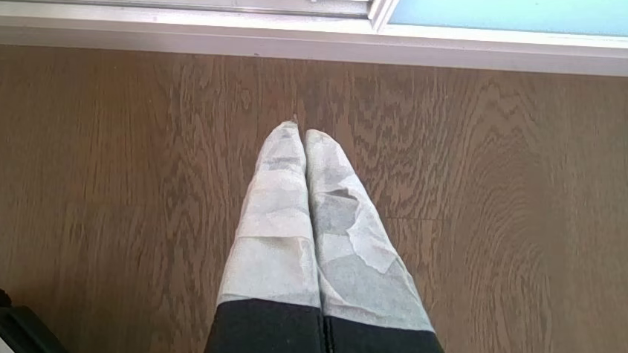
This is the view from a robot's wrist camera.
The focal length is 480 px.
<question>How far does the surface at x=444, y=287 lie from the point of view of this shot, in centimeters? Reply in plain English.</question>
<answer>The surface at x=444, y=287 has a depth from the camera of 64.8 centimetres.</answer>
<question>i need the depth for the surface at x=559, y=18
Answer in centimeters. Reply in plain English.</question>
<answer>From where the picture was taken, the surface at x=559, y=18 is about 59.9 centimetres away.</answer>
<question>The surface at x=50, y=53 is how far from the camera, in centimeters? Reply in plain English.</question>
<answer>The depth of the surface at x=50, y=53 is 63.1 centimetres.</answer>
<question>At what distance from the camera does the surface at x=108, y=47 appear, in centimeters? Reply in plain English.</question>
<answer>In this image, the depth of the surface at x=108, y=47 is roughly 63.9 centimetres.</answer>
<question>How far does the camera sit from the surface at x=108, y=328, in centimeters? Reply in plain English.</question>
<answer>The camera is separated from the surface at x=108, y=328 by 58.6 centimetres.</answer>
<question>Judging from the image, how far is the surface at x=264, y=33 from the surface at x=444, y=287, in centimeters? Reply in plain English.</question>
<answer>A straight line from the surface at x=264, y=33 to the surface at x=444, y=287 would be 40.7 centimetres long.</answer>
